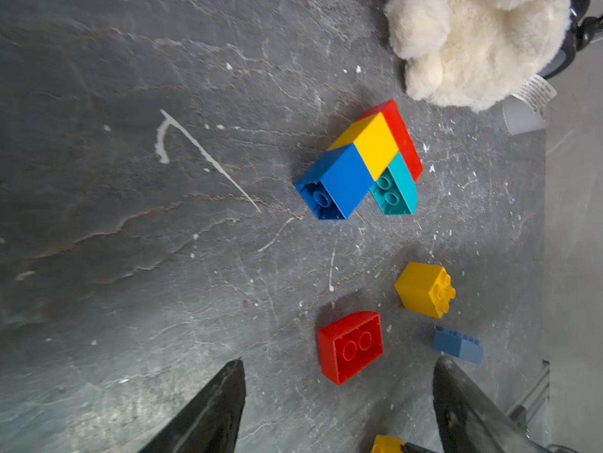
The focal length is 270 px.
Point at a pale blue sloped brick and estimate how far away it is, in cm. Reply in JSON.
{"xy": [457, 345], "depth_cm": 28.3}
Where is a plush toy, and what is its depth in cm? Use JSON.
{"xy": [473, 49], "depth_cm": 23.5}
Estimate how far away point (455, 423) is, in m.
0.08
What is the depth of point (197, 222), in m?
0.15
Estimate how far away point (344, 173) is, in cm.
17.3
